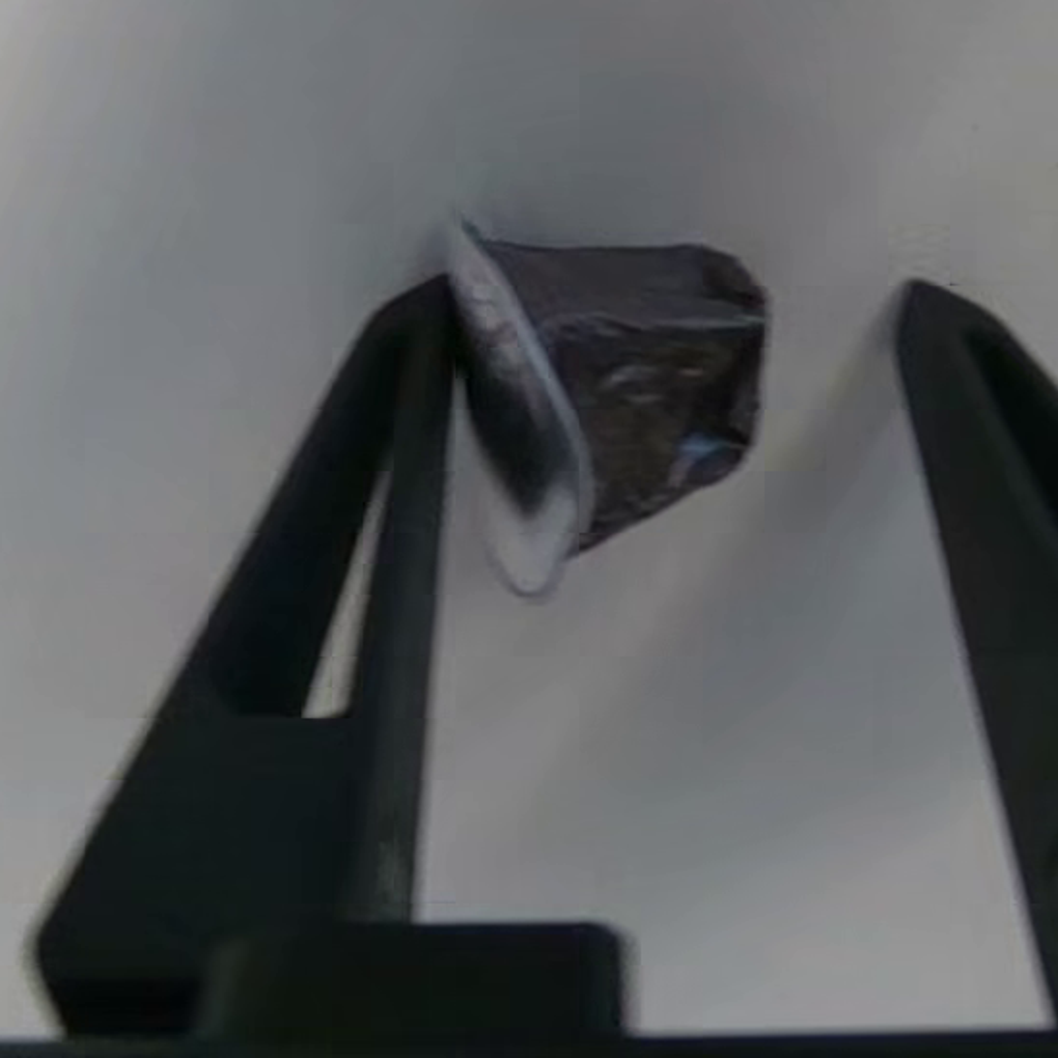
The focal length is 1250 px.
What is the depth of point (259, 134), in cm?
11.4
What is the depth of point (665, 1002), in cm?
19.3
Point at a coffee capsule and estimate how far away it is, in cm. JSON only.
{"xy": [607, 396], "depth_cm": 10.8}
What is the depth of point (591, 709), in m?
0.157
